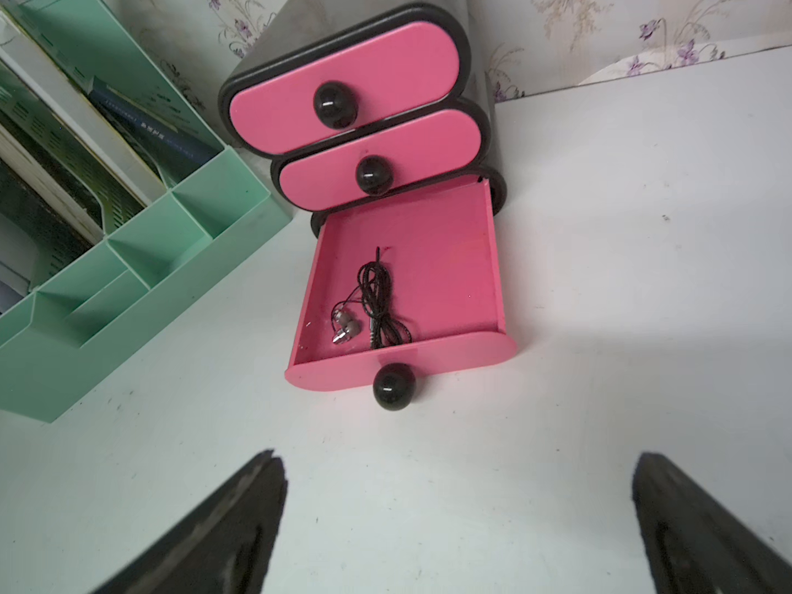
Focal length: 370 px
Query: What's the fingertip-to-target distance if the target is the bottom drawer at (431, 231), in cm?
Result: 28.2 cm
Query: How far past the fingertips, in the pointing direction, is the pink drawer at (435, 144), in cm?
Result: 24.6 cm
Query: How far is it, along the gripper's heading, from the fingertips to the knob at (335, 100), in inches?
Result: 8.3 in
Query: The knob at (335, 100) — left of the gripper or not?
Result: yes
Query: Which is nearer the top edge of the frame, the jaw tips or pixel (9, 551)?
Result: the jaw tips
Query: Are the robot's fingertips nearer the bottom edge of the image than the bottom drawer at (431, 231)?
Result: yes
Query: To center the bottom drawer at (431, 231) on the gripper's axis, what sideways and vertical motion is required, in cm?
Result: left 2.2 cm, down 4.9 cm
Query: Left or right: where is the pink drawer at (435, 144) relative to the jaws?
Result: left
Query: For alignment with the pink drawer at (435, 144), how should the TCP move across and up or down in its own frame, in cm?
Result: left 1.5 cm, up 3.4 cm
